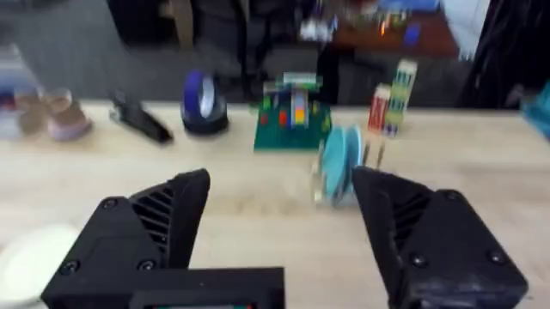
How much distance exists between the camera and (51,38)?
3567 mm

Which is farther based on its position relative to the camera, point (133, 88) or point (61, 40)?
point (61, 40)

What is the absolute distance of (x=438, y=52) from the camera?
4.146 ft

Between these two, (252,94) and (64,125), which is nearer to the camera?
(64,125)

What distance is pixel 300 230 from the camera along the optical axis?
1.539ft

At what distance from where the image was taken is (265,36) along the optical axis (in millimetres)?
1978

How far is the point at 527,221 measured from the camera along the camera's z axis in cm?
47.8

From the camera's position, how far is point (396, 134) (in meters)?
0.648

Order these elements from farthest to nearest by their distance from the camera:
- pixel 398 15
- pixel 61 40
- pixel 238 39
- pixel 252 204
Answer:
pixel 61 40 > pixel 238 39 > pixel 398 15 > pixel 252 204

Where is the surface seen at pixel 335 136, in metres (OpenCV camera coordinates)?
(0.089, -0.022, 0.491)

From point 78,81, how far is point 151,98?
2.560 feet

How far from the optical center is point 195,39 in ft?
7.158

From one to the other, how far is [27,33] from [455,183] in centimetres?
475.5

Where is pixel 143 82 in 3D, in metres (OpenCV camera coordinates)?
(-1.171, -0.586, 2.730)

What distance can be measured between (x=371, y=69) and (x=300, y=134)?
7.538ft

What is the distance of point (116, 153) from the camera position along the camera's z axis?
23.96 inches

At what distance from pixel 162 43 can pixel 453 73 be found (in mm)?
2870

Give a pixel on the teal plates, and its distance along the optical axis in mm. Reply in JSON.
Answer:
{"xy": [339, 165], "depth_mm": 452}
